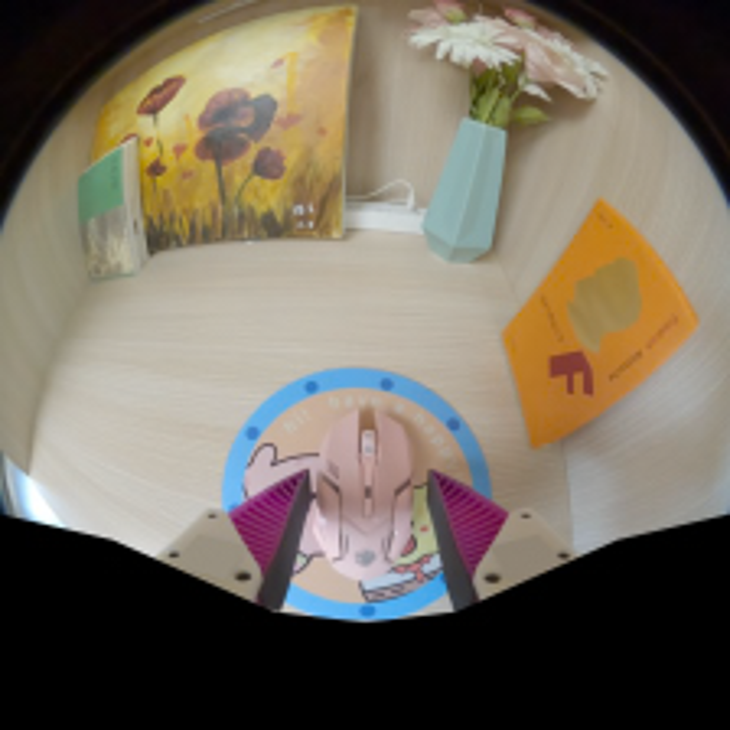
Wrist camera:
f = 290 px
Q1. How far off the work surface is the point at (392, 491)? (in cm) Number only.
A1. 3.4

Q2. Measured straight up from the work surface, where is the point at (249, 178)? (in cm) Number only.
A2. 10.1

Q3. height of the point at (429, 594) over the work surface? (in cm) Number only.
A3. 0.0

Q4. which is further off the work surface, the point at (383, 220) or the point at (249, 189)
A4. point at (249, 189)

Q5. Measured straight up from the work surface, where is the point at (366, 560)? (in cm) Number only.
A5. 3.3

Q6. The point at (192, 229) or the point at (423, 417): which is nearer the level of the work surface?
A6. point at (423, 417)

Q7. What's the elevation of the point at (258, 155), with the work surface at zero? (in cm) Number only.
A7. 13.2

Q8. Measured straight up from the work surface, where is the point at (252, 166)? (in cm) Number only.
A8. 11.6

